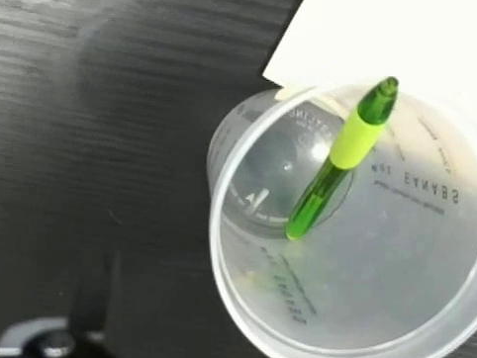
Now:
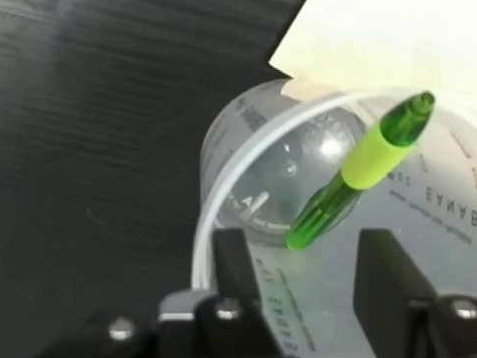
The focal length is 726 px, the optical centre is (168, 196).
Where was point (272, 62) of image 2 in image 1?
[266, 75]
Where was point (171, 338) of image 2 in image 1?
on the gripper
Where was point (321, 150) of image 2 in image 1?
[312, 152]
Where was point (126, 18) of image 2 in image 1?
[138, 42]
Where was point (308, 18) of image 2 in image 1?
[294, 37]
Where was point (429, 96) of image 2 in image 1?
[393, 80]
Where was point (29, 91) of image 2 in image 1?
[55, 109]
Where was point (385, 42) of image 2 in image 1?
[363, 53]
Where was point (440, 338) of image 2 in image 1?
on the gripper
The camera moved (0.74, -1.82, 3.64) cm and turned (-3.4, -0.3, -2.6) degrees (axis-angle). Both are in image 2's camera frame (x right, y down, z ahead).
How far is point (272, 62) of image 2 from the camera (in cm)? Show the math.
In image 1: (266, 75)
Lens distortion: small
With the camera's turn undone = (266, 75) rotated by (3.4, 0.3, 2.6) degrees = (277, 35)
Disparity in y = 35 - 62 = -27 px
Pixels from centre = 35 - 196 = -161 px
Depth = (focal length * move down - pixels from centre * move ahead) / disparity = (726 * (-1.82) - (-161) * 3.64) / (-27) = (-1321.32 - (-586.04)) / (-27) = -735.28 / (-27) = 27.2 cm
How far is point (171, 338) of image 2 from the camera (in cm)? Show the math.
In image 1: it moves with the camera, so can't triangulate
Depth: about 12.6 cm
